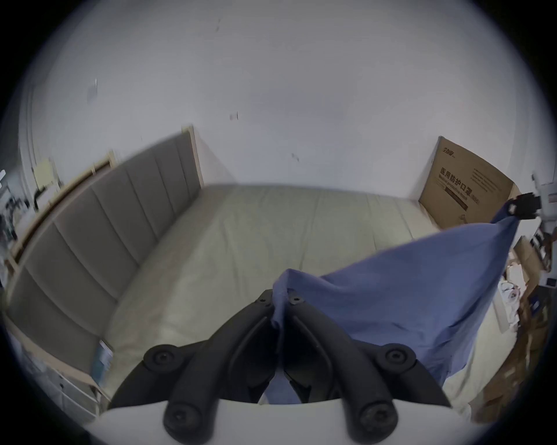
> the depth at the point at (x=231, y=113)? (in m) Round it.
I'd estimate 0.72 metres.
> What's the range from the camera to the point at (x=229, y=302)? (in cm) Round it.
The depth is 41 centimetres.
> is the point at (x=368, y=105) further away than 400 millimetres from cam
yes
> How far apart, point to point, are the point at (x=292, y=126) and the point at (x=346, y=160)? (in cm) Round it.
Approximately 35 centimetres.
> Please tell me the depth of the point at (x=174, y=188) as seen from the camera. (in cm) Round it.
Around 69 centimetres.
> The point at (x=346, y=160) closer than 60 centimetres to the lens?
no
